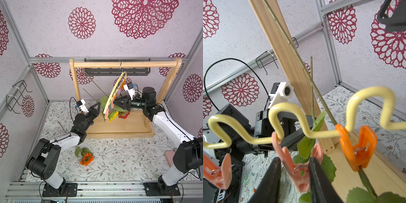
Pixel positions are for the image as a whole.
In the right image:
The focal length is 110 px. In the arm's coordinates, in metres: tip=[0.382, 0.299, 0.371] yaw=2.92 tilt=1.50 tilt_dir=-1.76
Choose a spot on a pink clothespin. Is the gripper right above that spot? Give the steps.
Pink clothespin: at (300, 175)
Spot straight below the gripper: (300, 172)
Gap right in the image ≈ -0.002 m
Gap up in the image ≈ 0.000 m
Image right, in the arm's axes = (cos(yaw), sin(yaw)) = (cos(2.92), sin(2.92)) = (-0.976, 0.220)
Image up, in the arm's axes = (-sin(yaw), cos(yaw)) = (-0.220, -0.976)
Move = gap right · image right + gap up · image up = -0.002 · (-0.976, 0.220) + 0.000 · (-0.220, -0.976) = (0.002, 0.000) m
Goal = tip + move = (0.382, 0.299) + (0.002, 0.000) = (0.384, 0.299) m
Length of the move = √(0.002² + 0.000²) = 0.002 m
Lined up (within 0.02 m)? 0.002 < 0.02, so yes
